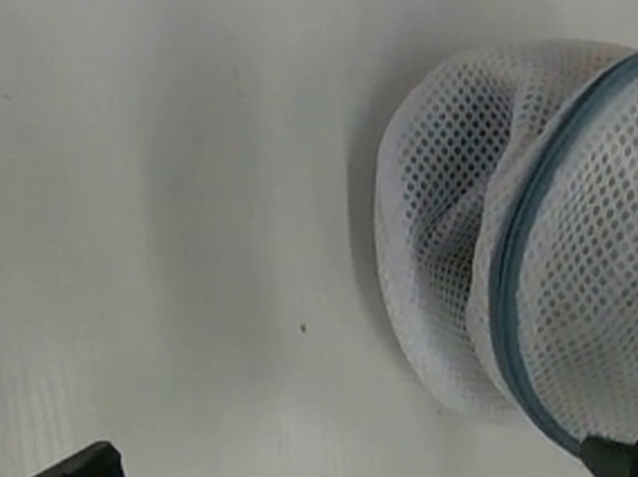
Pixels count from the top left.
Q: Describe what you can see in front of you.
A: A white mesh bag with a blue-grey band lies on the right side of a plain, pale surface, partly cut off by the edge of the view. The rest of the surface is mostly bare apart from a few tiny specks. Dark gripper tips show at the bottom left and bottom right.
Q: I need to know which of the spot at 177,352 and the spot at 426,83 is farther from the camera.
A: The spot at 426,83
Q: How far is the spot at 426,83 from the bag at 634,242 (mm)?
A: 121 millimetres
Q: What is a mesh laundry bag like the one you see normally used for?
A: It is normally used to protect delicate clothes in the washing machine.
Q: How far is the spot at 3,404 from where the picture was taken (mm)?
A: 284 millimetres
Q: Estimate depth: the bag at 634,242. Answer in mm.
A: 285 millimetres
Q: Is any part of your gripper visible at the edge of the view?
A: Yes, dark gripper tips show along the bottom edge.
